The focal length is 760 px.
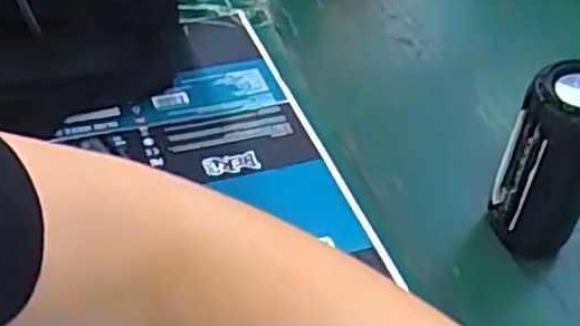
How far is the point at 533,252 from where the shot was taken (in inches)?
21.99

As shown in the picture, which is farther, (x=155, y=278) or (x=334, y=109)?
(x=334, y=109)

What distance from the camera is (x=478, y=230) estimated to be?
0.581m

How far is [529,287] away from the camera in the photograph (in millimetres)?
565

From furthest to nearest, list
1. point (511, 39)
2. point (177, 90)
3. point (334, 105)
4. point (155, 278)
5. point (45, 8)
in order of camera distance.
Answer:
point (511, 39) > point (334, 105) > point (177, 90) > point (45, 8) > point (155, 278)

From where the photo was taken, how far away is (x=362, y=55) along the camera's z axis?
76.7cm

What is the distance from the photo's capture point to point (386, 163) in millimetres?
766

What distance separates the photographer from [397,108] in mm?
763

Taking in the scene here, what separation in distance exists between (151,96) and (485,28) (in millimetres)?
502

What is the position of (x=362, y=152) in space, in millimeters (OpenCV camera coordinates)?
(74, -11, 769)

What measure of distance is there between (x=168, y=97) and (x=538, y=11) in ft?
1.698

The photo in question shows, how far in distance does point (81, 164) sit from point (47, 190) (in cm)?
2.7

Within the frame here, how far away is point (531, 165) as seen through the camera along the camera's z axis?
0.508m

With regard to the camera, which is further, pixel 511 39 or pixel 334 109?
pixel 511 39

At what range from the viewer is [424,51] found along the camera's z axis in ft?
2.419

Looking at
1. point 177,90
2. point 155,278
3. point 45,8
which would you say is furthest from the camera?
point 177,90

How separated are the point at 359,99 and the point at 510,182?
0.259m

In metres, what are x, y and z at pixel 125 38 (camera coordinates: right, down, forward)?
(-0.114, -0.087, 0.527)

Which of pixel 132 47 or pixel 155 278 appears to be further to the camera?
pixel 132 47

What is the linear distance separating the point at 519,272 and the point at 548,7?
454 mm

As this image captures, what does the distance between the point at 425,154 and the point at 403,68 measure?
3.51 inches

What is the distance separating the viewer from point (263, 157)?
590 millimetres

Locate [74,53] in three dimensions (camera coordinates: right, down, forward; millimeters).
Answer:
(-149, -76, 522)
